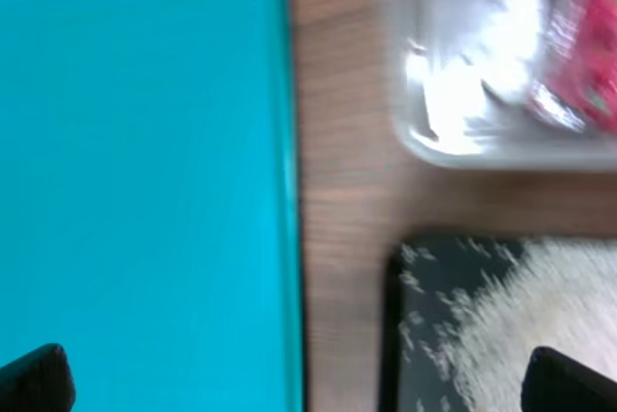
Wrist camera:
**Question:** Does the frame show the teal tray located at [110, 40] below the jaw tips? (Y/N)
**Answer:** N.

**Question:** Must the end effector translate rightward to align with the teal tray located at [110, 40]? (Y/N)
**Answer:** N.

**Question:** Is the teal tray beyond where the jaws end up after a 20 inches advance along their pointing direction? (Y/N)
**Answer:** N.

